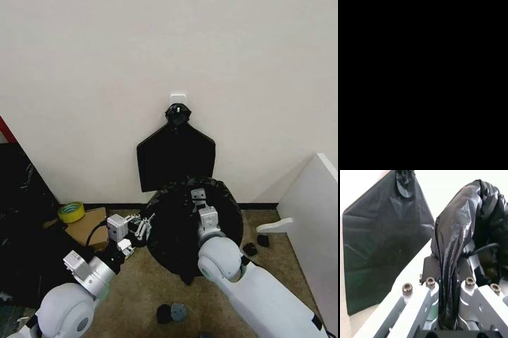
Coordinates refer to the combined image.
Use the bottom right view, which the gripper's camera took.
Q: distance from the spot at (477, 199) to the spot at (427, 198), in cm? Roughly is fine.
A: Best guess: 33cm.
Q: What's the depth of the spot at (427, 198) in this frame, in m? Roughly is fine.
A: Maybe 0.42m.
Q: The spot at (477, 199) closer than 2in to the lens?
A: no
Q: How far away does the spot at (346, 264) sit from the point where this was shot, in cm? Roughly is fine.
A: 34cm.
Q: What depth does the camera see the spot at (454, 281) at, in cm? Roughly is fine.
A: Looks like 9cm.
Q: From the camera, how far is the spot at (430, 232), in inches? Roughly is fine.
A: About 18in.
